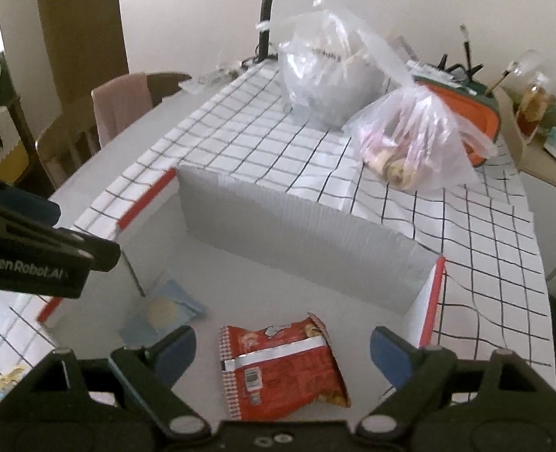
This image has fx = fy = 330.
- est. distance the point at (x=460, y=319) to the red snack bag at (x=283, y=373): 0.216 m.
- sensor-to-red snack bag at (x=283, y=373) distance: 0.257 m.
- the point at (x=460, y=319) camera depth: 0.320 m.
